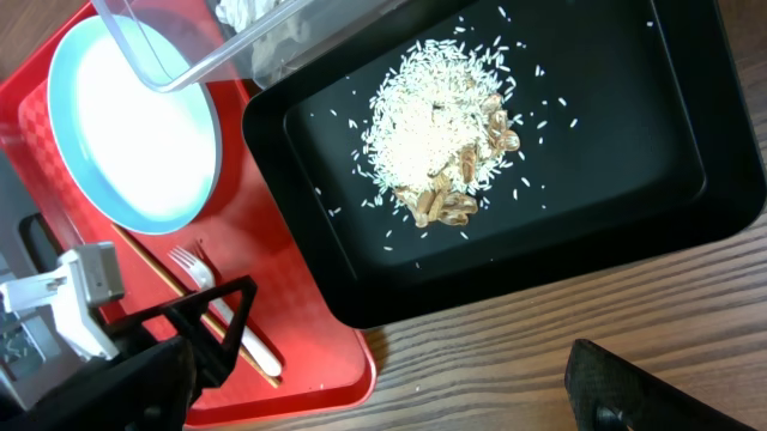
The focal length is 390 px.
> How far must you still advance to be level with the chopstick seen at x=156, y=265? Use inches. No need to be exact.
10 in
> Is the red serving tray seen at x=237, y=231 at a distance of less than 6 in from the tips of the gripper fingers? Yes or no?
no
> Is the chopstick seen at x=156, y=265 left or right of the gripper, and by how much? Use inches. No need to be exact.
left: 9 in
> Still short of the white fork seen at x=187, y=261 after the jaws advance 20 in straight ahead? Yes or no?
no
